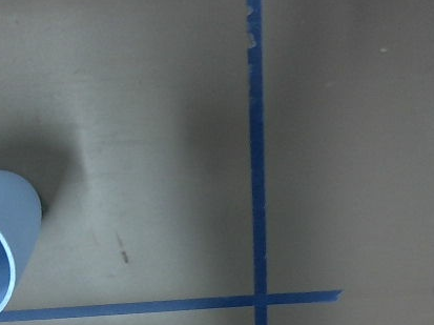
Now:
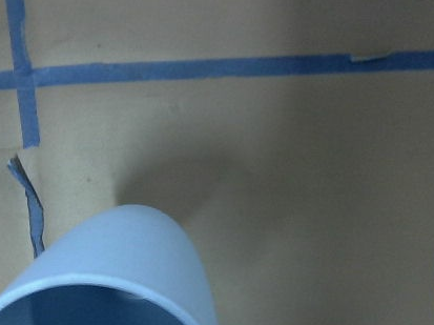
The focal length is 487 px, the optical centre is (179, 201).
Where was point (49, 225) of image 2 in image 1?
out of view
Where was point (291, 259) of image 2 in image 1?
[124, 148]
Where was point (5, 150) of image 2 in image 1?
out of view
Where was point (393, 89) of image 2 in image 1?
[190, 1]
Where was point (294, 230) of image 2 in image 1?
[124, 124]
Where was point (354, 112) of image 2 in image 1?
[161, 21]
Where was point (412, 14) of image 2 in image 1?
out of view
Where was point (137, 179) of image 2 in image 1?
out of view
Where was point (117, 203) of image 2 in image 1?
out of view
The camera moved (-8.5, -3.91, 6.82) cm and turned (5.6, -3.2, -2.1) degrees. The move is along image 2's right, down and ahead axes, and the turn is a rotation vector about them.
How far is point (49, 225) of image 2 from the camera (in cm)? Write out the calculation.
Same point in image 1: out of view, so can't triangulate
Estimated depth ≈ 28.8 cm
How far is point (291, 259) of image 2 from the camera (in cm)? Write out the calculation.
Same point in image 1: (124, 148)
Lens distortion: small
With the camera's turn undone = (124, 148) rotated by (-5.6, 3.2, 2.1) degrees = (153, 194)
Disparity in x = 153 − 291 = -138 px
Pixels from centre = 153 − 179 = -26 px
Depth = (focal length × move right − pixels from centre × move ahead) / disparity = (487 × (-8.5) − (-26) × 6.82) / (-138) = (-4139.5 − (-177.32)) / (-138) = -3962.18 / (-138) = 28.7 cm
